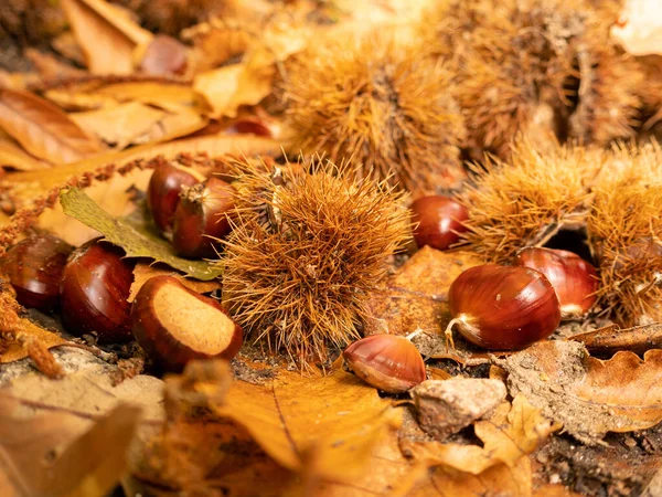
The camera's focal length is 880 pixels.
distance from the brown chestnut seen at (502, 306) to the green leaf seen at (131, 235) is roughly four inches
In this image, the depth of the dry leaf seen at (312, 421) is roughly eight inches.
